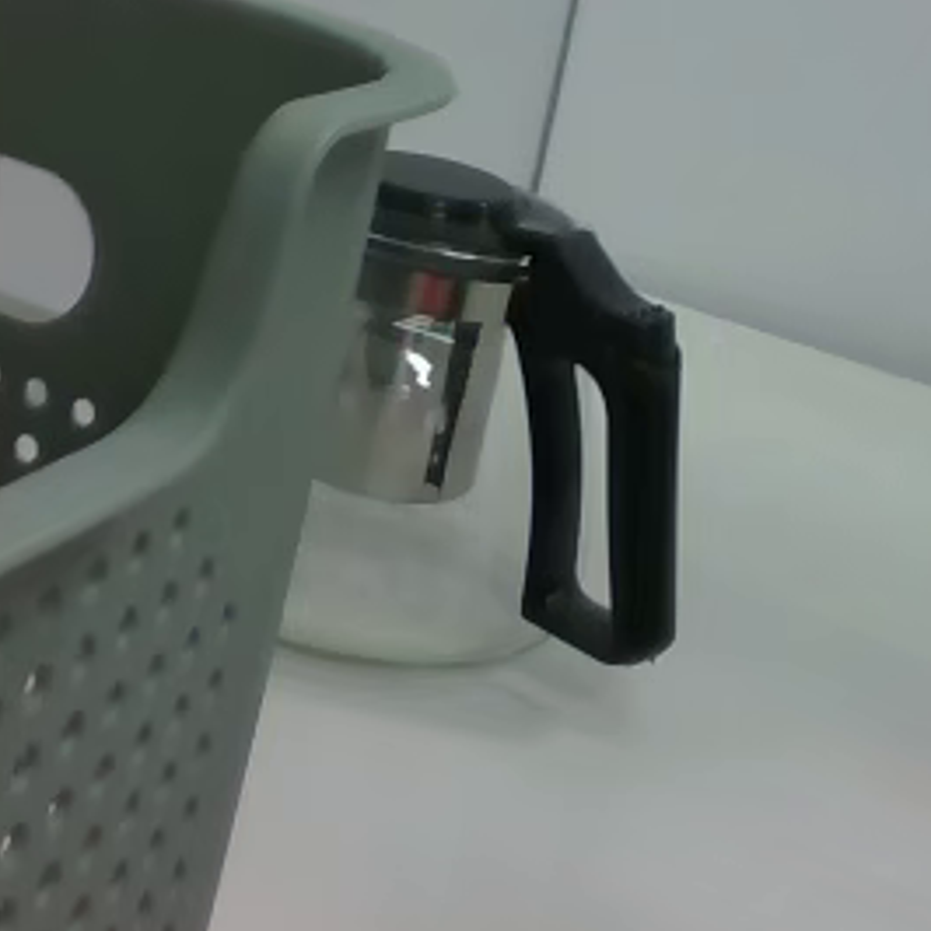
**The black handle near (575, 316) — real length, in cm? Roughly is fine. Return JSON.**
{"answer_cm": 11}

